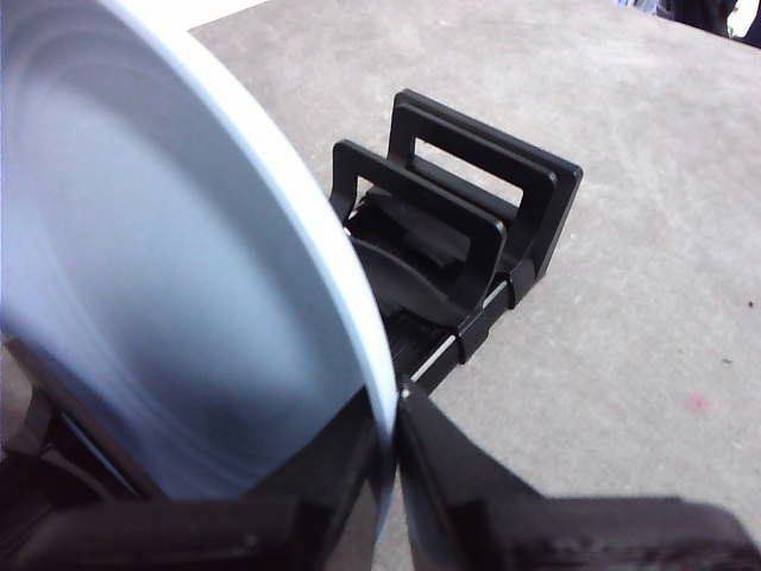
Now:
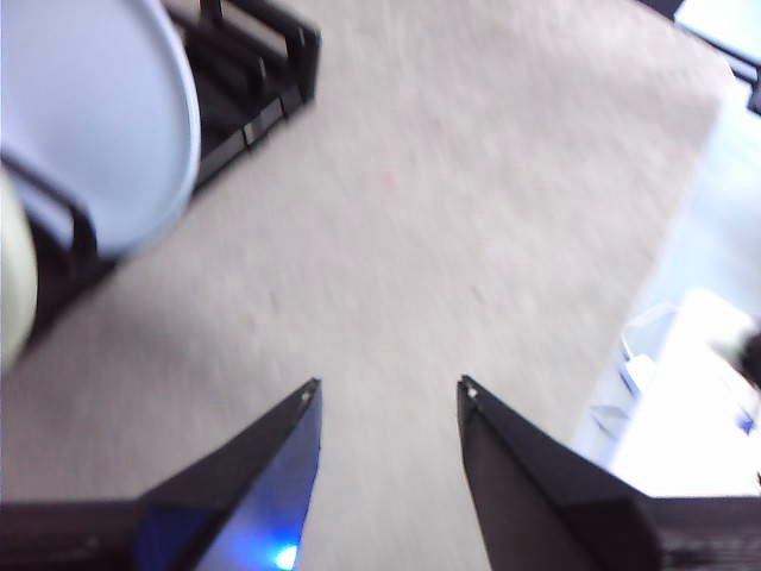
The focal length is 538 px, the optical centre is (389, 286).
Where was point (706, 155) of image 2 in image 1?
out of view
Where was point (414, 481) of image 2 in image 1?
out of view
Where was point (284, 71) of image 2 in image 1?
[515, 237]
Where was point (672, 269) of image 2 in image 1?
out of view
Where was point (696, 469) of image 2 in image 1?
out of view
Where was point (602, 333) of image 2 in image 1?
out of view
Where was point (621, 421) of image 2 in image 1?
out of view
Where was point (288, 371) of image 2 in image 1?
out of view
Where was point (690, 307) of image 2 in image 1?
out of view
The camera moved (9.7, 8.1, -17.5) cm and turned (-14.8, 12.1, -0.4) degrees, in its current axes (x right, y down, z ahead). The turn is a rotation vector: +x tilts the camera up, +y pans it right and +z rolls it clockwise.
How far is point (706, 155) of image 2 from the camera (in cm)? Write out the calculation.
Same point in image 1: out of view, so can't triangulate
Estimated depth ≈ 58.9 cm
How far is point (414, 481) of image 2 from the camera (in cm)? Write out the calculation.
Same point in image 1: out of view, so can't triangulate
Estimated depth ≈ 37.3 cm
